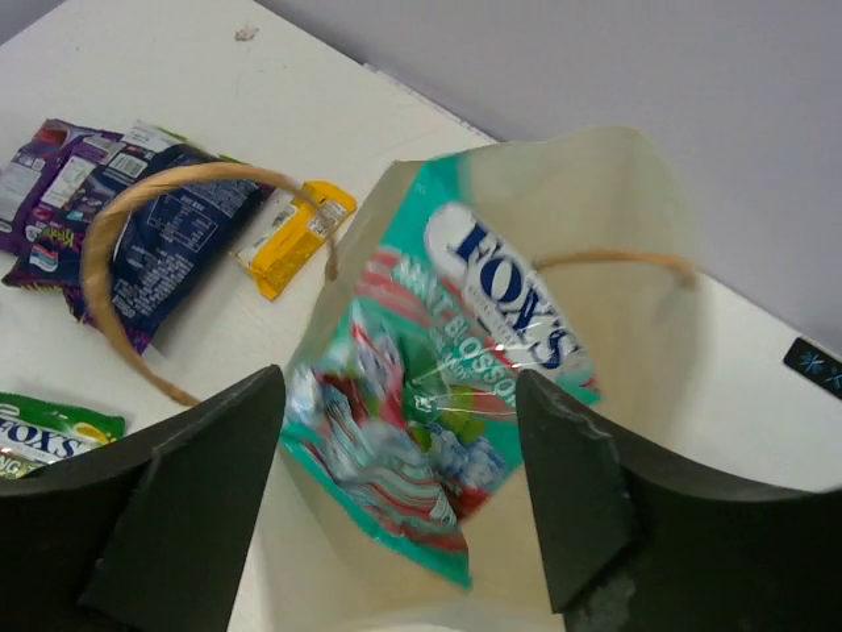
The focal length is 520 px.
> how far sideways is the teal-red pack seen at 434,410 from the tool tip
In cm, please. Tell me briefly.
Estimate: 1.2 cm to the right.
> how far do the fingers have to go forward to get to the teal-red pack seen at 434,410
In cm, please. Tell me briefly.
Estimated 3.4 cm.
